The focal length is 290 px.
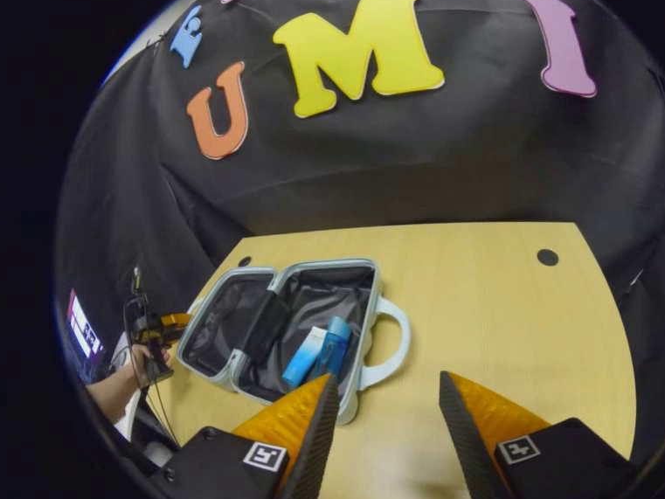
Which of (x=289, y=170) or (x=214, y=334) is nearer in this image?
(x=214, y=334)

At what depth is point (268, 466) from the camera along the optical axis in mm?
61

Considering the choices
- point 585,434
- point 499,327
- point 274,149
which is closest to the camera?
point 585,434

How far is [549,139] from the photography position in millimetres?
479

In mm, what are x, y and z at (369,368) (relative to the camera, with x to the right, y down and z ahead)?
(52, 204, 401)

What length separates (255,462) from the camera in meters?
0.06

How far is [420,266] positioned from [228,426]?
0.56m

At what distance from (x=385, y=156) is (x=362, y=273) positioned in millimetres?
346

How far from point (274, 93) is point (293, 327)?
64.3cm

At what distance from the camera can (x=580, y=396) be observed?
245 millimetres

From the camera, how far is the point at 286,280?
1.968 feet

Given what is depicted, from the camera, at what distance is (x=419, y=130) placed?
602 mm

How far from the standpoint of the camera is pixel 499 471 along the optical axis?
0.05 meters

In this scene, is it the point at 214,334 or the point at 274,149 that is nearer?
the point at 214,334

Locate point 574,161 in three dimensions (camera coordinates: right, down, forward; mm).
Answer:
(558, -274, 481)

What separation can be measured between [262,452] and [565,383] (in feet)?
1.47

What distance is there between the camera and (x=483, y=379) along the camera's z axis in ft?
1.13
